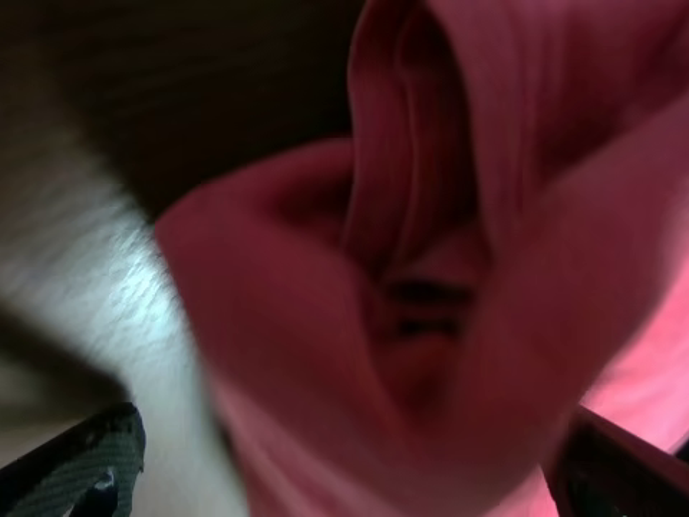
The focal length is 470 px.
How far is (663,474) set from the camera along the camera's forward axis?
0.063m

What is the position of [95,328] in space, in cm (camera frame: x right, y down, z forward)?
(-4.5, 1.2, 8.3)

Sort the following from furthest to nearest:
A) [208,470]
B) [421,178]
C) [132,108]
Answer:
[208,470] → [421,178] → [132,108]

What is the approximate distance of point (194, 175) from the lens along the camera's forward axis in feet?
0.258

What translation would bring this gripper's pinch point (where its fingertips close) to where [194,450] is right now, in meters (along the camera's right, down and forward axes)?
(-0.036, 0.013, 0.019)

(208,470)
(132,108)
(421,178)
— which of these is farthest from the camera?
(208,470)

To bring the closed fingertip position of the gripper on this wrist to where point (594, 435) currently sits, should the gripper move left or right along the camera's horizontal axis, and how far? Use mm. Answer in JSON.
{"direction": "right", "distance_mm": 43}

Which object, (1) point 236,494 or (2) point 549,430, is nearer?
(2) point 549,430

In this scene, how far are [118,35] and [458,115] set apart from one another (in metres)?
0.058

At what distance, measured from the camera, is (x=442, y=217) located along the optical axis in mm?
93

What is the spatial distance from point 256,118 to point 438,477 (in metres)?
0.068

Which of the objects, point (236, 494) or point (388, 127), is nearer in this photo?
point (388, 127)

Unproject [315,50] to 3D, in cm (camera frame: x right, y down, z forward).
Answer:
(-0.5, -3.5, 7.9)

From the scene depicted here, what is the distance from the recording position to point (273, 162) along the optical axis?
0.083 metres

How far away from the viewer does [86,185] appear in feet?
0.230

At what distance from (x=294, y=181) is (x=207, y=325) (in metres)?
0.029

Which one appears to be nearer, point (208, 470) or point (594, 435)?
point (594, 435)

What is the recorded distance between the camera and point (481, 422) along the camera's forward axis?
0.081 meters

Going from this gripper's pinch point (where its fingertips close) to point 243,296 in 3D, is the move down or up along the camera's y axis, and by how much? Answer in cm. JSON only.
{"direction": "up", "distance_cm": 2.7}

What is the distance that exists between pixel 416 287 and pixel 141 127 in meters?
0.055

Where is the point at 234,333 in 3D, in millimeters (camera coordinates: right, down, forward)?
(-19, 13, 80)

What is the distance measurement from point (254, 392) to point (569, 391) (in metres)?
0.056

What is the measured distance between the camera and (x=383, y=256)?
0.300ft

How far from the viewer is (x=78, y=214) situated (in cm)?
7.2

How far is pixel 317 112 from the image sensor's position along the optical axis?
8.5cm

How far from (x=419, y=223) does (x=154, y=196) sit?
0.049 metres

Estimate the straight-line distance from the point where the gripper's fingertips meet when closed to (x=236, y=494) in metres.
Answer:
0.060
